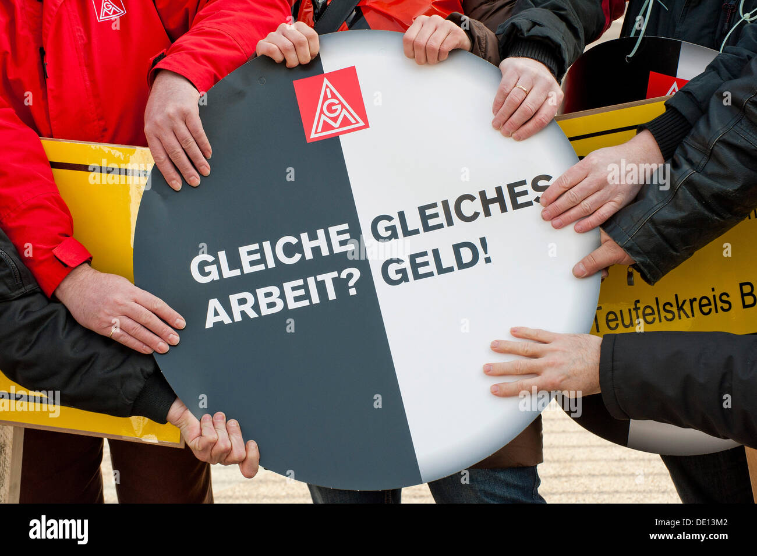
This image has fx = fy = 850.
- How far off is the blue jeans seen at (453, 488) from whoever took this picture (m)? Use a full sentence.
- The distance between the lens and the blue jeans seen at (453, 488) is 1.322 m.
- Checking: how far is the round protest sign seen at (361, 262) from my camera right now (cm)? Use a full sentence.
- Looking through the camera, the round protest sign seen at (361, 262) is about 123.0 cm away.
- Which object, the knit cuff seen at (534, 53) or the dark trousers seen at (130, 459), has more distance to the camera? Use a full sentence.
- For the knit cuff seen at (534, 53) versus the dark trousers seen at (130, 459), the deeper object is the dark trousers.
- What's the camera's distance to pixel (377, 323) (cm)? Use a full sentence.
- Pixel (377, 323) sits 121.8 cm from the camera.
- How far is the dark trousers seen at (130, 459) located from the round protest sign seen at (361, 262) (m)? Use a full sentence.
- From the dark trousers seen at (130, 459) to the round protest sign seen at (361, 262) it is 0.601 m.
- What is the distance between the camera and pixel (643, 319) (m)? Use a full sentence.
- Pixel (643, 319) is at a depth of 1.320 m.
